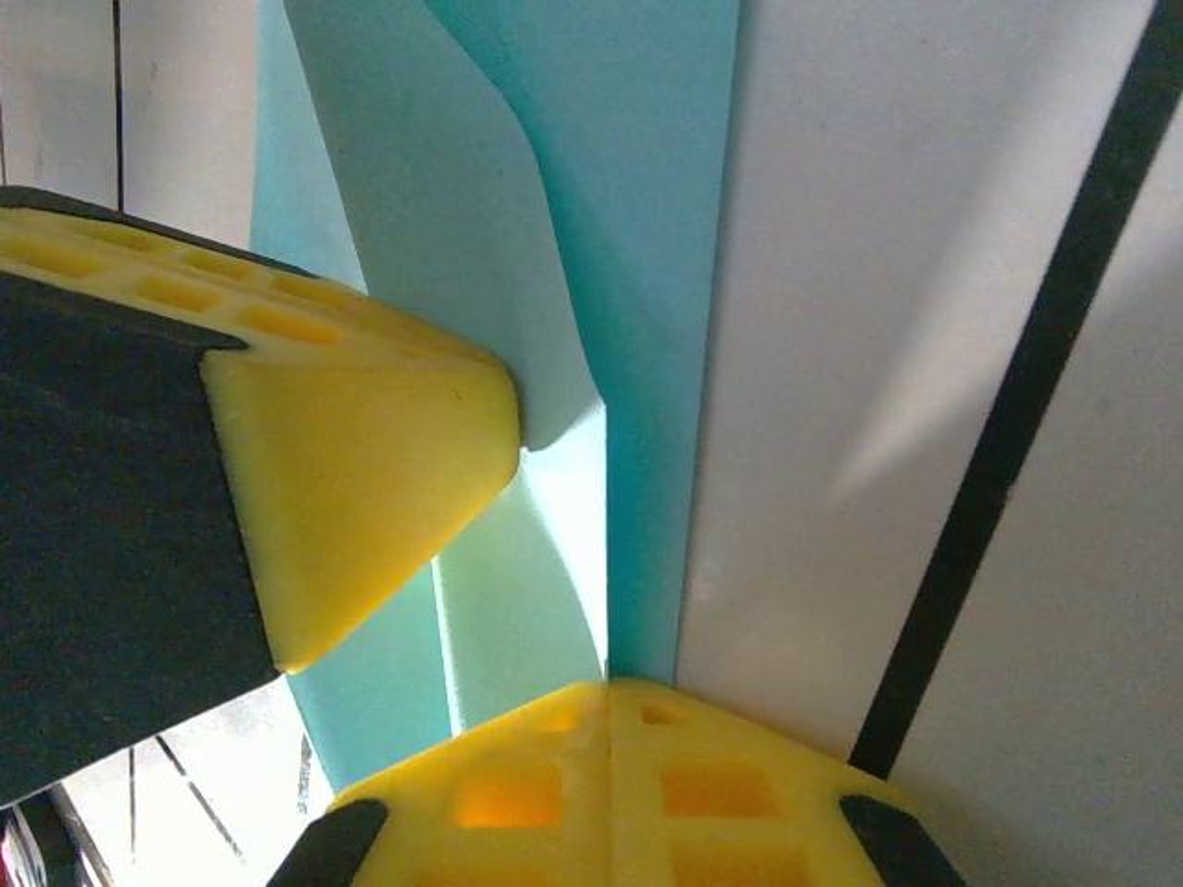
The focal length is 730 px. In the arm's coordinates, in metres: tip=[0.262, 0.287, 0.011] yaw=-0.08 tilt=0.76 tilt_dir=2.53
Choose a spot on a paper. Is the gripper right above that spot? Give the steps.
Paper: pixel (629, 222)
Going straight down, the gripper lands at: (619, 713)
Gap right in the picture ≈ 0.004 m
Gap up in the picture ≈ 0.061 m
Picture right, in the arm's axes = (cos(yaw), sin(yaw)) = (cos(-0.08), sin(-0.08)) = (0.997, -0.080)
Picture up, in the arm's axes = (-sin(yaw), cos(yaw)) = (0.080, 0.997)
Move = gap right × picture right + gap up × picture up = 0.004 × (0.997, -0.080) + 0.061 × (0.080, 0.997) = (0.009, 0.060) m
Goal = tip + move = (0.262, 0.287) + (0.009, 0.060) = (0.271, 0.347) m
Length of the move = √(0.009² + 0.060²) = 0.061 m
Lined up (within 0.02 m)? 0.061 ≥ 0.02, so no
